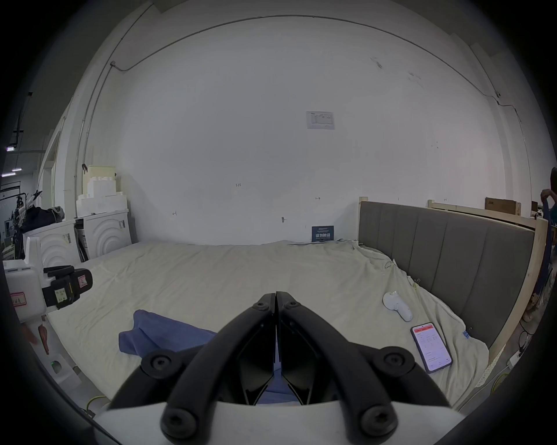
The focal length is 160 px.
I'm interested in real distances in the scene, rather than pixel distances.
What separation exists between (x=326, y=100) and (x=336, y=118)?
18.5cm

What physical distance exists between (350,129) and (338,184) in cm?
48.3

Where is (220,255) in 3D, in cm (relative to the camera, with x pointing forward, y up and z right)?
(98.4, -20.2, -36.8)

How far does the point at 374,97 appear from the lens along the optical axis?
1022 millimetres

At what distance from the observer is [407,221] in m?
0.558

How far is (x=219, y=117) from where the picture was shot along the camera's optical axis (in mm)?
1150

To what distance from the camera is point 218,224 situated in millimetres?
1289

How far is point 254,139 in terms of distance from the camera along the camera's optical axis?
3.846 ft

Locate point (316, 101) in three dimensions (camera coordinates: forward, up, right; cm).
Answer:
(108.7, 98.6, 30.2)

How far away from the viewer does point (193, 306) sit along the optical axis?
0.473 meters

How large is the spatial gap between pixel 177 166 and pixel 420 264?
1752 mm

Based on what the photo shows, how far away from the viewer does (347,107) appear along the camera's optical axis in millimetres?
1072

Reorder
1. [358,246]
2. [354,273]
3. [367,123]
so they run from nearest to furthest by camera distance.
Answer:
[354,273], [358,246], [367,123]

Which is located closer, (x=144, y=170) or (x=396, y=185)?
(x=396, y=185)

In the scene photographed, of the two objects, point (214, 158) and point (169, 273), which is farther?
point (214, 158)

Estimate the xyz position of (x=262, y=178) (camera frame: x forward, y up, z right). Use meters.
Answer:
(1.217, 0.336, -0.123)

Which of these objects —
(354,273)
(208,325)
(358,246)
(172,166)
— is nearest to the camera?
(208,325)

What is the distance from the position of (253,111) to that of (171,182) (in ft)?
3.099

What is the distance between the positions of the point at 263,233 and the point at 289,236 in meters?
0.202

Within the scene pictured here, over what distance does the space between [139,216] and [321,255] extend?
1790 mm

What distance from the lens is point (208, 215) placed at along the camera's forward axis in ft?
4.215

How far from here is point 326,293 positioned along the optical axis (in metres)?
0.536

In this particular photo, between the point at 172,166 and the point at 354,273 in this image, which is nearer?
the point at 354,273
